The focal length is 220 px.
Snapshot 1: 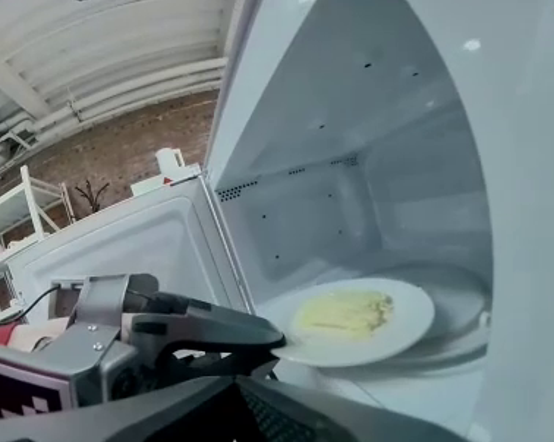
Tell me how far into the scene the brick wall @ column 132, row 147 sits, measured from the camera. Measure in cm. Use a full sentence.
In camera coordinates, the brick wall @ column 132, row 147 has a depth of 182.7 cm.
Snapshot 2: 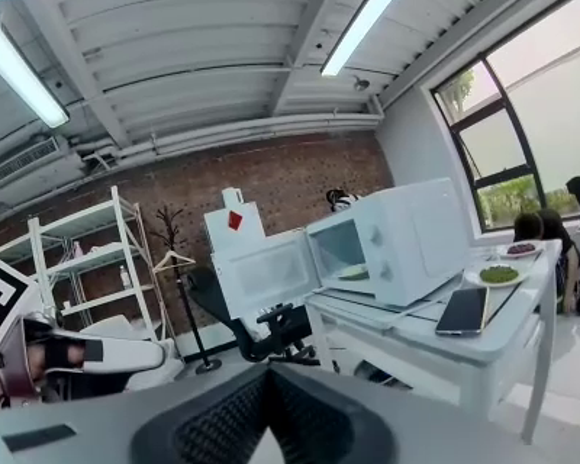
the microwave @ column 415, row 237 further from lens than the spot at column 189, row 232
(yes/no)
No
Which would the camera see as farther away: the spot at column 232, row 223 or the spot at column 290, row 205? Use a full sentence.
In terms of distance to the camera, between the spot at column 232, row 223 and the spot at column 290, row 205 the larger belongs to the spot at column 290, row 205.
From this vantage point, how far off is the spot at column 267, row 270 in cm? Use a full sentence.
The spot at column 267, row 270 is at a depth of 72.3 cm.
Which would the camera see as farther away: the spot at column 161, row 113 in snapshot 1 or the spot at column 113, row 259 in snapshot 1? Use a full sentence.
Between the spot at column 161, row 113 in snapshot 1 and the spot at column 113, row 259 in snapshot 1, the object deeper in the scene is the spot at column 161, row 113 in snapshot 1.
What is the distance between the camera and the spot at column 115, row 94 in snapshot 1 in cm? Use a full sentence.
The spot at column 115, row 94 in snapshot 1 sits 148.9 cm from the camera.
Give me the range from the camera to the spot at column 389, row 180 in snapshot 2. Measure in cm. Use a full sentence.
The spot at column 389, row 180 in snapshot 2 sits 320.2 cm from the camera.
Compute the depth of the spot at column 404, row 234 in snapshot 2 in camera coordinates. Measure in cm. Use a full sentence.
By my estimate, the spot at column 404, row 234 in snapshot 2 is 39.8 cm from the camera.
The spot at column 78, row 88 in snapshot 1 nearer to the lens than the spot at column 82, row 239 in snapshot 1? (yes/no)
No
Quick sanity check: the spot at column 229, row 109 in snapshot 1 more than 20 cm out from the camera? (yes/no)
No
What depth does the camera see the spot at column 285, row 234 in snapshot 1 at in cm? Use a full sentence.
The spot at column 285, row 234 in snapshot 1 is at a depth of 33.1 cm.
